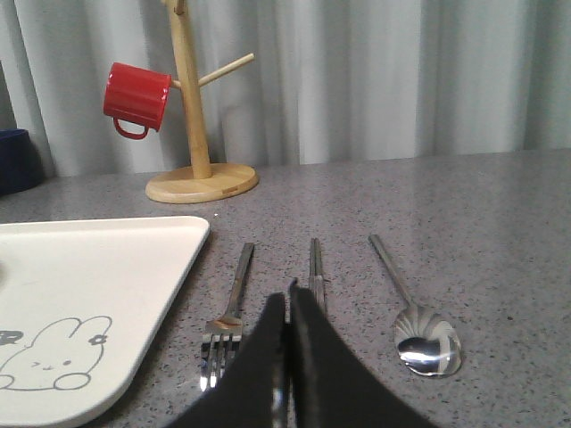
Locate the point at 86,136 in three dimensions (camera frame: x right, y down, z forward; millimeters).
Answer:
(-306, -104, 688)

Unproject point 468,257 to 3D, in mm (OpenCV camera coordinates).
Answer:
(152, 44, 361)

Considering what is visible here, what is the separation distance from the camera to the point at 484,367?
0.243 meters

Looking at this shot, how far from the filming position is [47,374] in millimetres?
259

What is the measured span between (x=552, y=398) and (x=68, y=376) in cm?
26.0

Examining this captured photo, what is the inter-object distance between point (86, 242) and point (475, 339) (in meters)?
0.358

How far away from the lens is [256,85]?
25.28 inches

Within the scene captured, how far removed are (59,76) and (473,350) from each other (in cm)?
64.9

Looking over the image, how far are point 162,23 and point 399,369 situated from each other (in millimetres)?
556

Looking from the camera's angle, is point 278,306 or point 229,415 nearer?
point 229,415

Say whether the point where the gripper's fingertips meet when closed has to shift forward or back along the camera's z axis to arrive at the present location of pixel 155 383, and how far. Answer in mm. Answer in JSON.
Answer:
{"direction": "forward", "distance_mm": 132}

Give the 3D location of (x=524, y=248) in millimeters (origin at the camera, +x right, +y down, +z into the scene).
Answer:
(201, 37, 369)

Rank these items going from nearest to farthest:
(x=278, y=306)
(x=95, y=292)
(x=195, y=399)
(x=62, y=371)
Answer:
(x=278, y=306)
(x=195, y=399)
(x=62, y=371)
(x=95, y=292)

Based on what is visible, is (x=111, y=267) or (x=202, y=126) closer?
(x=111, y=267)

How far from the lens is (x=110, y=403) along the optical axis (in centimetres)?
22.3

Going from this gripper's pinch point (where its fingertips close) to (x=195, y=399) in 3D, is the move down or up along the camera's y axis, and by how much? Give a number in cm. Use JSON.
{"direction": "down", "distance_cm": 7.2}

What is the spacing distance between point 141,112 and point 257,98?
0.184 m

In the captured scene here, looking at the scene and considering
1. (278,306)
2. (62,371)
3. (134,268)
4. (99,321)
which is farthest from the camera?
(134,268)

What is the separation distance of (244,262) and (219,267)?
2.2 cm

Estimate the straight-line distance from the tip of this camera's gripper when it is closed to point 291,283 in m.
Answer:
0.221

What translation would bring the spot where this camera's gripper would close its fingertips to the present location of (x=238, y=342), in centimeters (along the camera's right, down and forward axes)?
(-2.8, 4.8, 13.5)

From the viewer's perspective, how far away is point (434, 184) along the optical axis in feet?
1.781

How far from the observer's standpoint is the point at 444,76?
63.4cm

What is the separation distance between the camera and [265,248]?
0.403 metres

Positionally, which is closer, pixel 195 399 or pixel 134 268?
pixel 195 399

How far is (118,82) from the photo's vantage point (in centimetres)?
52.0

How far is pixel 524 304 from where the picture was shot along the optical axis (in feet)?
0.968
